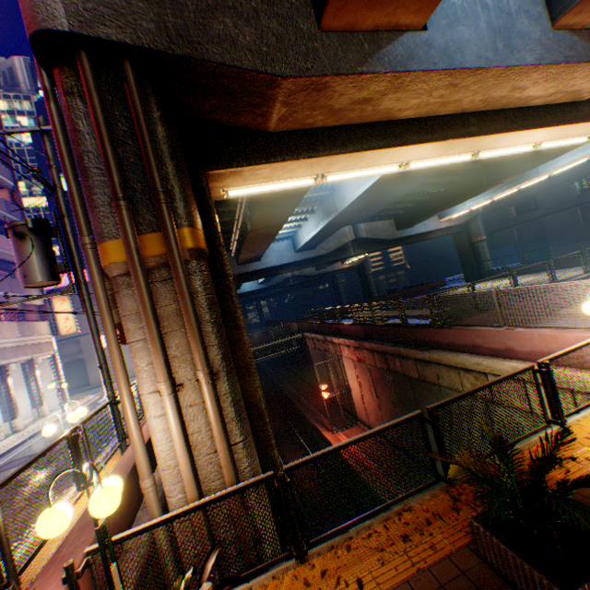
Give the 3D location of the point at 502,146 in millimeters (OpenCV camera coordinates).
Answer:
(6056, -4337, 8594)

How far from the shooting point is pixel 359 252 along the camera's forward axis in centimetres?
3081

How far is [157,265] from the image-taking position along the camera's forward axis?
14.9 feet

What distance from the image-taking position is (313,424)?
23031 mm

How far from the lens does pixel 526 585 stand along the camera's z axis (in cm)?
284

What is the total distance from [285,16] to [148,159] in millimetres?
3213

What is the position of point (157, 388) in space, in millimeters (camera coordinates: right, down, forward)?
(-2068, 1404, 4426)

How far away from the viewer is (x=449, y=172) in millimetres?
20984

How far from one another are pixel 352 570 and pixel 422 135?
27.1 feet

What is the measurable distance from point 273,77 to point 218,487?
6427mm

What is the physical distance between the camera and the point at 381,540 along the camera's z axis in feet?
12.9

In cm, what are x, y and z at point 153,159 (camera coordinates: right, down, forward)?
(-207, -198, 432)

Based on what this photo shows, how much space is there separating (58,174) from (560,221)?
4656cm

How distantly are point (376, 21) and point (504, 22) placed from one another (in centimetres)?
309

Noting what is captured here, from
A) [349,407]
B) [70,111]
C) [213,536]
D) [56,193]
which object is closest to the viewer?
[213,536]

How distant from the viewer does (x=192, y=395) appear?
454 cm

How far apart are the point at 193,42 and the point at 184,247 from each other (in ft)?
9.78

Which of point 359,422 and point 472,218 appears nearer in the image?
point 359,422

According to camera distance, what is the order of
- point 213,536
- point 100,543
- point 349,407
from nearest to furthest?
point 100,543 < point 213,536 < point 349,407

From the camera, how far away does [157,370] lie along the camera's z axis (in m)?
4.13

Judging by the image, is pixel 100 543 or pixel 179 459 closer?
pixel 100 543

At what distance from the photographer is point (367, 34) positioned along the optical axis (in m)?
5.11

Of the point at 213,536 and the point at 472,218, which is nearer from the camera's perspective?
the point at 213,536
